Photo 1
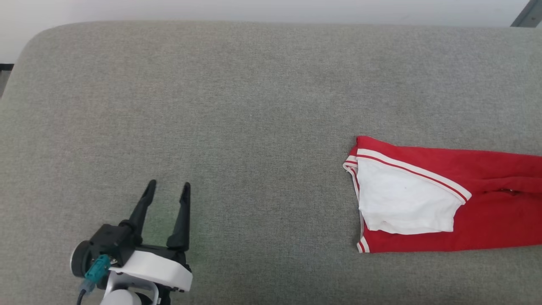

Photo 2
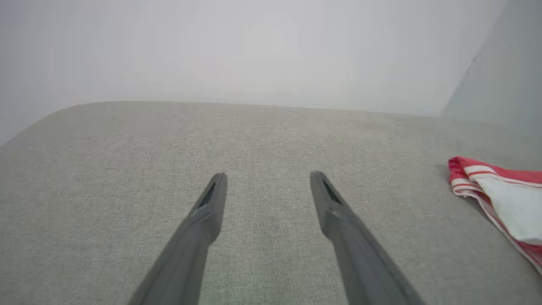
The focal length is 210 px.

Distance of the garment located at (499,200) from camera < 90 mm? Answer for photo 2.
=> no
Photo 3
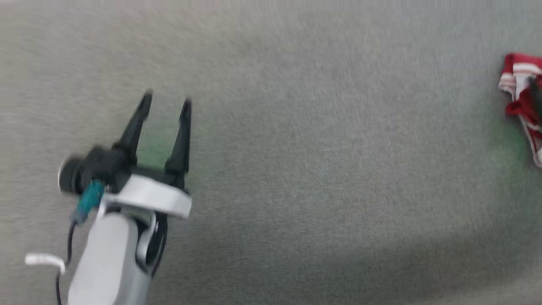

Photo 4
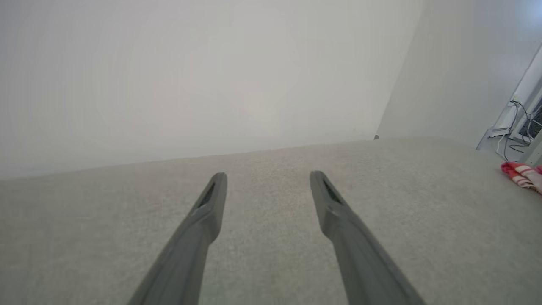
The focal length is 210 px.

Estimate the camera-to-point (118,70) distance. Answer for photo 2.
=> 497 mm
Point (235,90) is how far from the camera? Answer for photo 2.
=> 564 mm
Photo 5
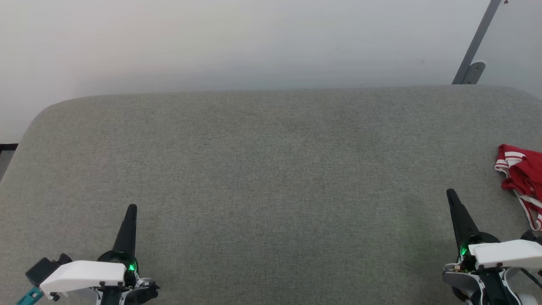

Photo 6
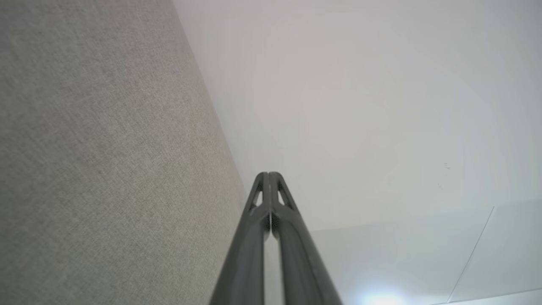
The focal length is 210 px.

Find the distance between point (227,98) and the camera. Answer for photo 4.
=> 453 mm
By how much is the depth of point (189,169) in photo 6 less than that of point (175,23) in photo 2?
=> 189 mm
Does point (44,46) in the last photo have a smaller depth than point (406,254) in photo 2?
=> yes
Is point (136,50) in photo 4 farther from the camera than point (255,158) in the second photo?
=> yes
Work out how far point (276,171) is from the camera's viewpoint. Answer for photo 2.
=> 242 mm
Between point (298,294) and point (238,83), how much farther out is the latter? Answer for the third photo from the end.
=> 295 mm
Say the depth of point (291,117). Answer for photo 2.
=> 366 mm
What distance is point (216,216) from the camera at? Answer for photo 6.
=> 317 mm
